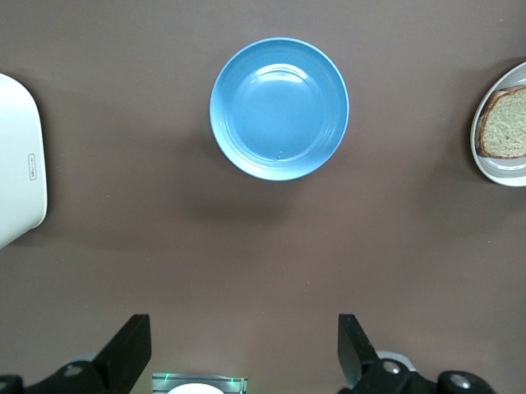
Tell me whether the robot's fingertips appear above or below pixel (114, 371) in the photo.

above

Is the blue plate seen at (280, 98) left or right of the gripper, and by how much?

3.1 cm right

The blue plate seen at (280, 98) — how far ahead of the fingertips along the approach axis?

31.9 cm

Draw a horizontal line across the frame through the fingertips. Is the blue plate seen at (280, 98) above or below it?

above

